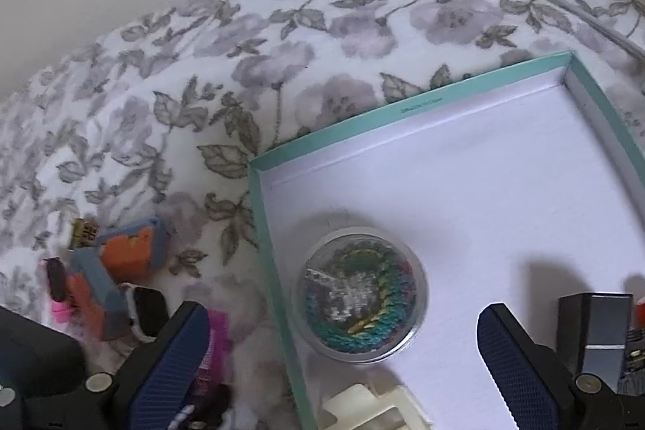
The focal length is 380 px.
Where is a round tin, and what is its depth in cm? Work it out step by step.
Pixel: (362, 296)
Edge pixels: (330, 358), (390, 239)
Span in the image = √((390 - 330)² + (358 - 239)²) = 133 px
Actual span ≈ 6.7 cm
Distance from the camera = focal length × actual span / span in the image = 380 × 6.7 / 133 = 19.1 cm
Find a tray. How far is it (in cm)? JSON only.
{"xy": [274, 259], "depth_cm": 21.4}
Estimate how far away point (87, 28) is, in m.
0.41
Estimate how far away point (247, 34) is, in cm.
31.9
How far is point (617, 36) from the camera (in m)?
0.23
